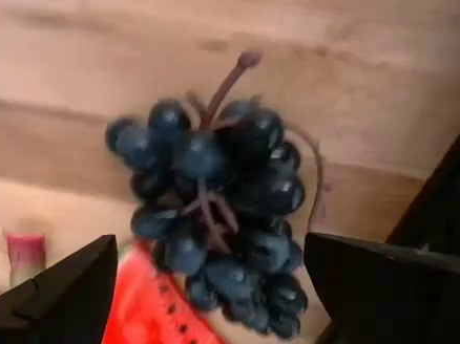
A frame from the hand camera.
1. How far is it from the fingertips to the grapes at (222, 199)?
The gap is 3.5 cm.
